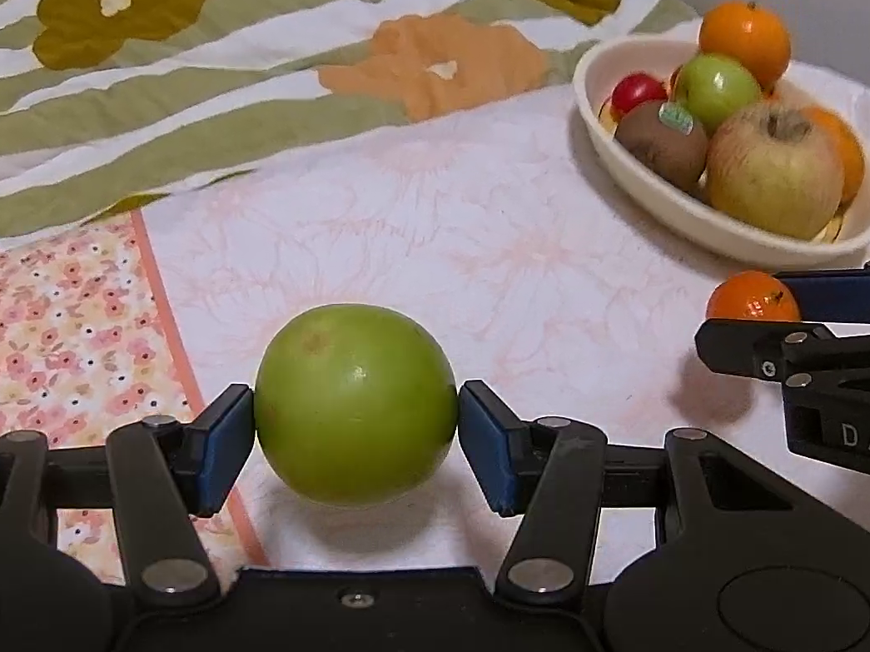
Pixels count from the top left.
[request] Is the width of the green apple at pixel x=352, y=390 greater than 3 centimeters? Write 1 for yes and 0 for no.
[reply] 1
[request] Compared with the kiwi, is the green apple down or up in the picture?
[reply] Down.
[request] The green apple is fixed in place; which horizontal direction should the kiwi be shifted to reach it?
[reply] Left.
[request] If the green apple were picked up and set down at the white plate at pixel x=658, y=55, which way would it have moved across the image: left or right?
[reply] Right.
[request] The white plate at pixel x=658, y=55 is fixed. To meet it, should the green apple go farther from the camera or closer to the camera? Reply with one of those two words.
[reply] Farther.
[request] When the kiwi is moved over to the green apple, does it end up farther from the camera or closer to it?
[reply] Closer.
[request] Which way does the green apple have to go in the picture to reach the white plate at pixel x=658, y=55? Up or down?
[reply] Up.
